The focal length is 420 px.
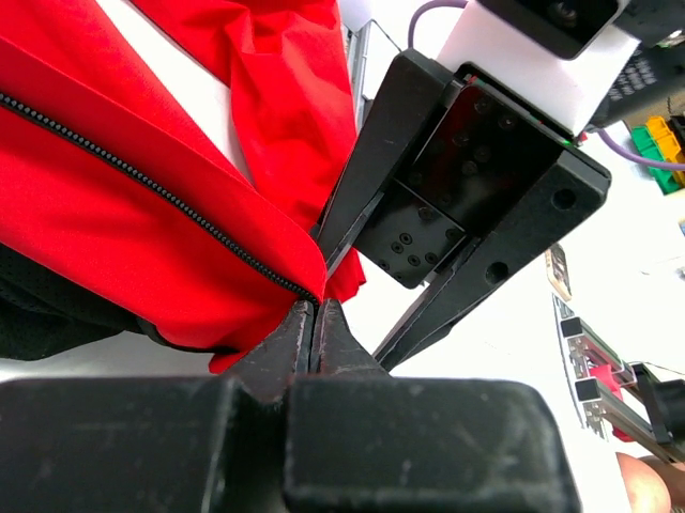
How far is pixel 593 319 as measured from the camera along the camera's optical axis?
0.909 meters

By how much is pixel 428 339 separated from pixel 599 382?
24.93 inches

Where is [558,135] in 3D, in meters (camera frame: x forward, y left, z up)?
(0.142, -0.076, 0.043)

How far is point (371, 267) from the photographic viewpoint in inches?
14.72

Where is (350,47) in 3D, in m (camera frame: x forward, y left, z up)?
(0.569, -0.022, 0.290)

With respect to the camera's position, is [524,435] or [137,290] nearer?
[524,435]

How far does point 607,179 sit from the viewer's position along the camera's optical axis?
0.136 meters

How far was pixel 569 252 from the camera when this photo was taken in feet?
3.437

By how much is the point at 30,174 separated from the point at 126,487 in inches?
5.79

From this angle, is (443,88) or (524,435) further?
(443,88)

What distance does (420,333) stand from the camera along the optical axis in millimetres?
157

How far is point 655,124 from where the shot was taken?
2404 millimetres

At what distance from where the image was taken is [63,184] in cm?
14.4

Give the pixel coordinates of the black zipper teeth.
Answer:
(158, 189)

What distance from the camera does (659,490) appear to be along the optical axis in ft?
2.186

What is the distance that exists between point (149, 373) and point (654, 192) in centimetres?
284.6

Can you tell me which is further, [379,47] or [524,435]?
[379,47]

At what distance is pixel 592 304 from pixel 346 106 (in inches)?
35.15
